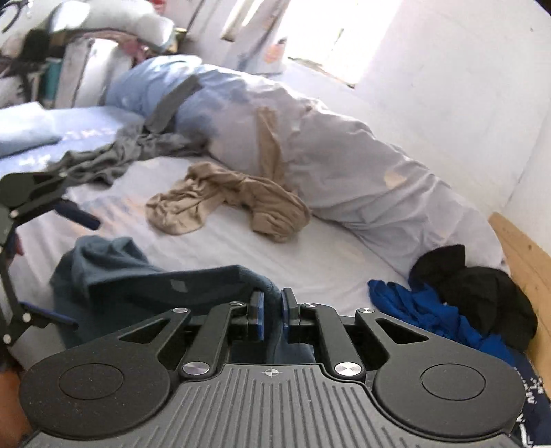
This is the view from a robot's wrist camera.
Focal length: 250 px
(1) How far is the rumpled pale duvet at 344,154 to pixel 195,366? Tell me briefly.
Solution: Close to 71.0 cm.
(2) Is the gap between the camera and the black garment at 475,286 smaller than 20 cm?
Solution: No.
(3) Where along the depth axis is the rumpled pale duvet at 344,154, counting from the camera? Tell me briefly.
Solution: It's roughly 68.5 cm from the lens.
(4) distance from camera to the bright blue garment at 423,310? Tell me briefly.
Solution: It's roughly 55.9 cm from the lens.
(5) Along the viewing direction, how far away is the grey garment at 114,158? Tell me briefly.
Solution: I'd say 47.4 cm.
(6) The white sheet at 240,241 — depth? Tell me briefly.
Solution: 51.1 cm.
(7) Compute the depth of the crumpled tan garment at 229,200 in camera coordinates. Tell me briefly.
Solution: 57.3 cm.
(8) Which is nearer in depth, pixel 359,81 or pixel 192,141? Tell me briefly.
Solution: Pixel 192,141, by the look of it.
